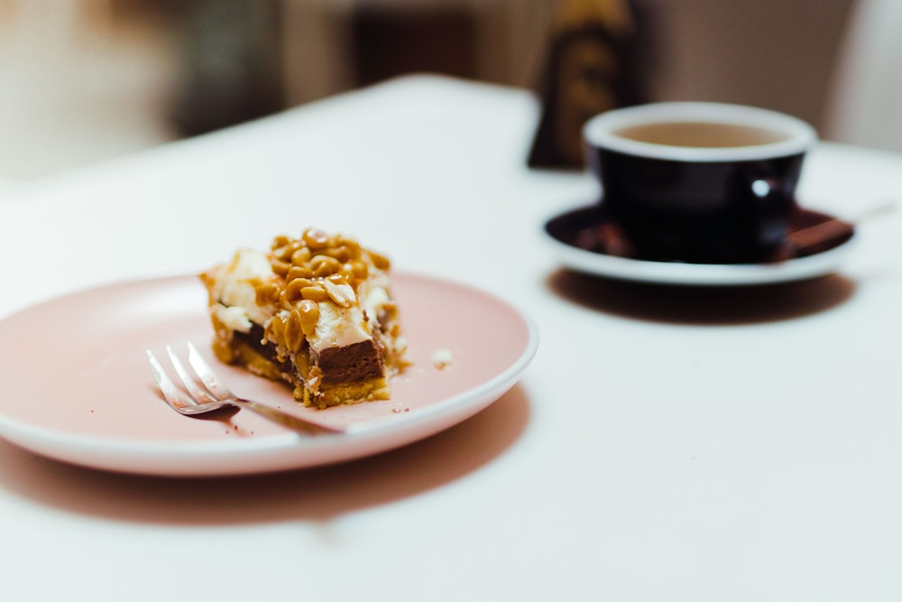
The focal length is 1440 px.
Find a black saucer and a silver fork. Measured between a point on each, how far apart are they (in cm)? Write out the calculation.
Black saucer: at (617, 262), depth ≈ 63.7 cm
Silver fork: at (216, 393), depth ≈ 52.2 cm
Gap across the image ≈ 16.6 cm
Depth gap = 63.7 - 52.2 = 11.5 cm
Distance = sqrt(gap across the image^2 + depth gap^2) = sqrt(16.6^2 + 11.5^2) = 20.2 cm
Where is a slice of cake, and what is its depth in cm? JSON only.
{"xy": [310, 317], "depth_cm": 52.4}
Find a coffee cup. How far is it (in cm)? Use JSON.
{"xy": [698, 178], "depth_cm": 64.0}
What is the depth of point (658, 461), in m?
0.518
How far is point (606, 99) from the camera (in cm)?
87.4
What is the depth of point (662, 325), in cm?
62.9
